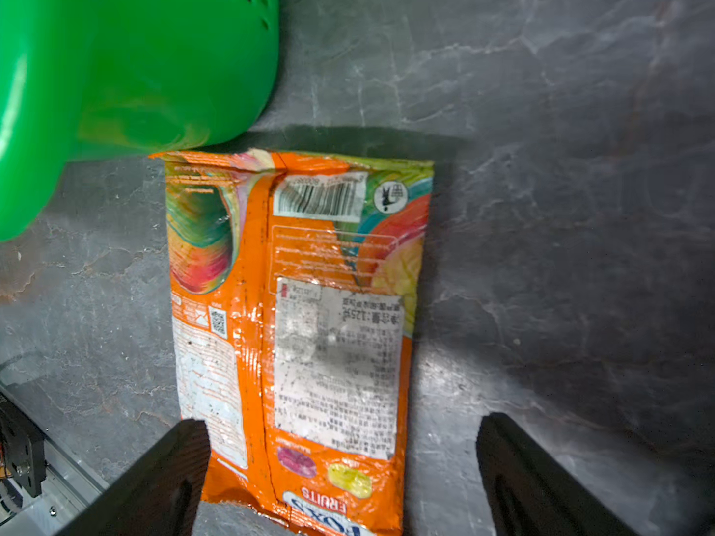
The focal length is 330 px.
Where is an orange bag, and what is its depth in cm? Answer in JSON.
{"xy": [298, 233], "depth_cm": 12.1}
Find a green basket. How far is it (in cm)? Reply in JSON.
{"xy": [135, 61], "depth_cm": 8.4}
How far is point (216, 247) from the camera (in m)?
0.141
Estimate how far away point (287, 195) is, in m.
0.123
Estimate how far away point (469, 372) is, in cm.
11.8
